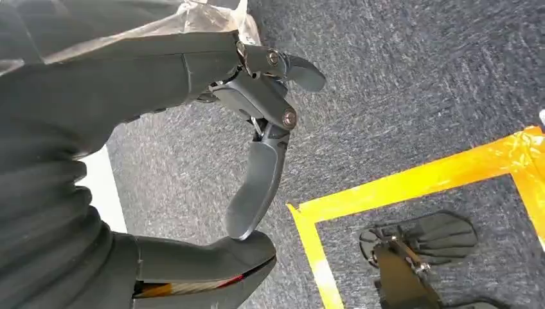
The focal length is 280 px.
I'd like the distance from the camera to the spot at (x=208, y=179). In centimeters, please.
The camera is 100.4 centimeters from the spot at (x=208, y=179).
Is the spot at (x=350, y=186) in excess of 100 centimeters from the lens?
No
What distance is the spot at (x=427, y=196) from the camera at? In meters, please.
About 0.556 meters from the camera.
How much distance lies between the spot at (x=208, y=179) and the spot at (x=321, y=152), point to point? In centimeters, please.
roughly 48.5 centimeters
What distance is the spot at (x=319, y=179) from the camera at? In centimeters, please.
Approximately 70.9 centimeters.
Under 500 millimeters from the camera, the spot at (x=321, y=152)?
No
